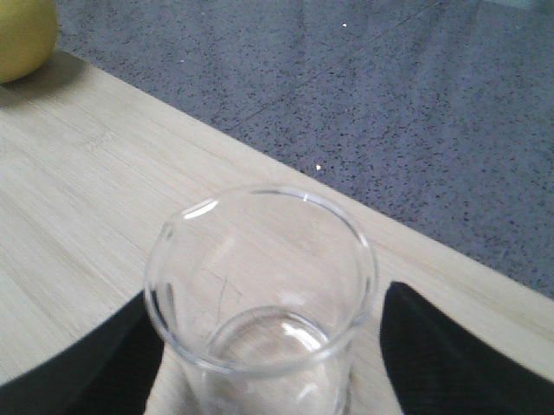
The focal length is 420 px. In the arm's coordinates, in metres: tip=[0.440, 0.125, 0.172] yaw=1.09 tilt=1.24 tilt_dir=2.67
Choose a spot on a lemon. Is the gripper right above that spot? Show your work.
Lemon: pixel (28, 21)
Going straight down, the gripper lands at: (285, 354)
Offset right in the image ~ -0.135 m
Offset up in the image ~ 0.177 m
Image right, in the arm's axes = (cos(yaw), sin(yaw)) = (cos(1.09), sin(1.09)) = (0.462, 0.887)
Image up, in the arm's axes = (-sin(yaw), cos(yaw)) = (-0.887, 0.462)
Move = offset right * image right + offset up * image up = -0.135 * (0.462, 0.887) + 0.177 * (-0.887, 0.462) = (-0.219, -0.038) m
Goal = tip + move = (0.440, 0.125) + (-0.219, -0.038) = (0.221, 0.087) m
Length of the move = sqrt((-0.219)**2 + (-0.038)**2) = 0.222 m
Lined up (within 0.02 m)? 0.222 >= 0.02, so no
